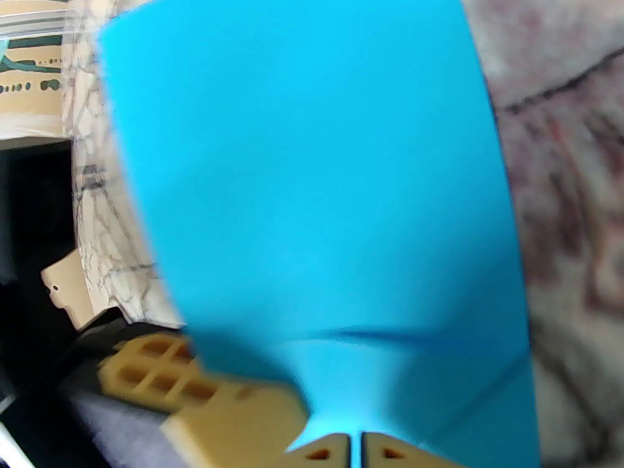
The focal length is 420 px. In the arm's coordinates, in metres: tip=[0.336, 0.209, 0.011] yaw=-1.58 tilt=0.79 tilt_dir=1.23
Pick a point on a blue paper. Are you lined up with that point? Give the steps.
Blue paper: at (319, 185)
Going straight down, the gripper lands at: (386, 406)
Offset right in the image ≈ -0.016 m
Offset up in the image ≈ 0.053 m
Image right, in the arm's axes = (cos(yaw), sin(yaw)) = (cos(-1.58), sin(-1.58)) = (-0.009, -1.000)
Image up, in the arm's axes = (-sin(yaw), cos(yaw)) = (1.000, -0.009)
Move = offset right × image right + offset up × image up = -0.016 × (-0.009, -1.000) + 0.053 × (1.000, -0.009) = (0.053, 0.016) m
Target = tip + move = (0.336, 0.209) + (0.053, 0.016) = (0.389, 0.225) m
Distance to move = √(0.053² + 0.016²) = 0.055 m
Lined up (within 0.02 m)? 0.055 ≥ 0.02, so no
